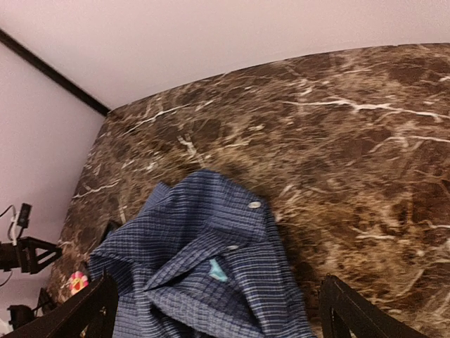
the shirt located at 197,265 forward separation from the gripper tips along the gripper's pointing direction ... 5 inches
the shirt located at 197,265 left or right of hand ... Left
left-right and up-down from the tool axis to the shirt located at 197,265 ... 1 inch left, then 5 inches down
